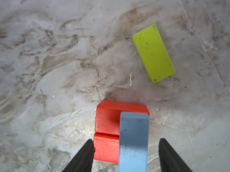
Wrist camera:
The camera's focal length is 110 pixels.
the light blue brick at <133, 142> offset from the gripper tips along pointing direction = 1 cm
